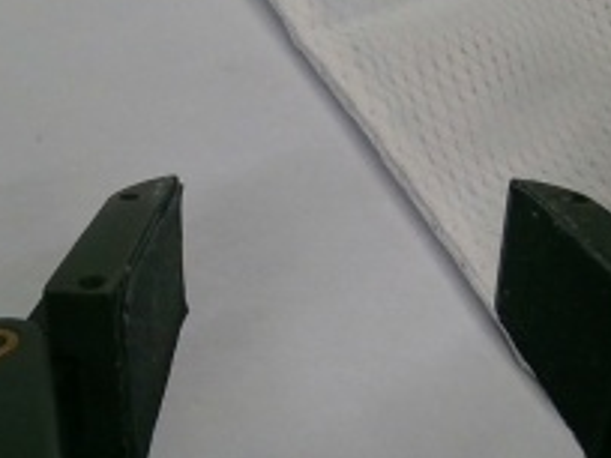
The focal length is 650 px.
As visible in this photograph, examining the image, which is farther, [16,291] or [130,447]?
[16,291]

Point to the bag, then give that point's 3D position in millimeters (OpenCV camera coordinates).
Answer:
[543,7], at (87, -81, 240)

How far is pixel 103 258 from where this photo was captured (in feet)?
0.262

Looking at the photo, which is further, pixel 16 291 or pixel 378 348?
pixel 378 348

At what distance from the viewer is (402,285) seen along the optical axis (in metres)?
0.174

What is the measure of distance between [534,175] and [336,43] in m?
0.074

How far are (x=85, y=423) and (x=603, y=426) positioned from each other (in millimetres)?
62

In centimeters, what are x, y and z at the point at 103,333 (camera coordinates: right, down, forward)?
(-2.3, 1.2, 7.3)

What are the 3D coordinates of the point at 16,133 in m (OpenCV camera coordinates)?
(-0.070, -0.023, 0.155)

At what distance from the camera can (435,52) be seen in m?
0.212

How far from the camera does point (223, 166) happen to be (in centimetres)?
17.1

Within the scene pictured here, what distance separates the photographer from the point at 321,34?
198 mm

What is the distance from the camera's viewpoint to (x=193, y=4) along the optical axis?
0.189 metres

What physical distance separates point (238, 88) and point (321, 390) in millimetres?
86

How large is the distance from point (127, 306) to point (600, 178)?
0.181 meters

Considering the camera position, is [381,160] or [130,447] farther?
[381,160]

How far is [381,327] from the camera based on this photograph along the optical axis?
16.7 centimetres

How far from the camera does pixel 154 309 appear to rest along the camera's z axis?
3.50 inches
